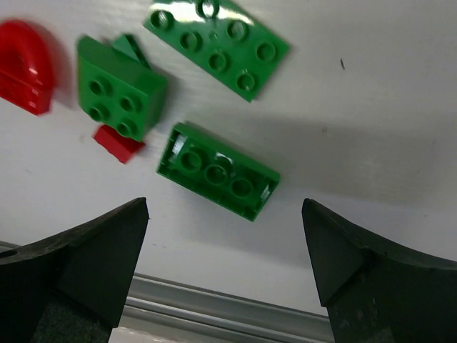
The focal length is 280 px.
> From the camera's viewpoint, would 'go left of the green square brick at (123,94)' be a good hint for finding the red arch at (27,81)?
Yes.
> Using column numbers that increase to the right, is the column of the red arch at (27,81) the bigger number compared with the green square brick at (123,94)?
No.
